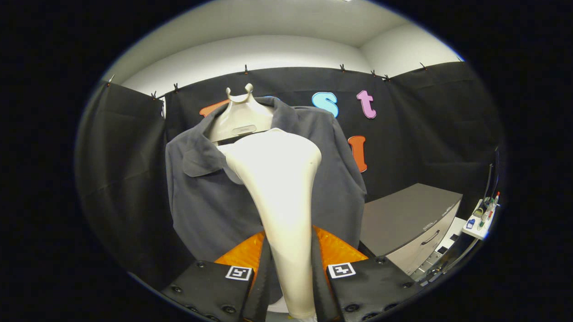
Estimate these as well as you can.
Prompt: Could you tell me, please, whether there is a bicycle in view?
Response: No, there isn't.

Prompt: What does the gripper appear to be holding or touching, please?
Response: A long, smooth cream-coloured object.

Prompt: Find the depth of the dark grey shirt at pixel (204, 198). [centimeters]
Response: 26.2

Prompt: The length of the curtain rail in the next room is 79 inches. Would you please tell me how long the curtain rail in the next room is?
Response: The curtain rail in the next room is 79 inches long.

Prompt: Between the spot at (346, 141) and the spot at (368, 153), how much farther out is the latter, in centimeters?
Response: 77.0

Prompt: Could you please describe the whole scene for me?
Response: A wide, fisheye view shows a dark grey shirt in front of black curtains, with a smooth, cream-coloured long object in the foreground. Colourful letters are on the dark backdrop, and a grey piece of furniture with a handle stands on the right. At the bottom are black gripper parts with orange pieces and square black-and-white markers.

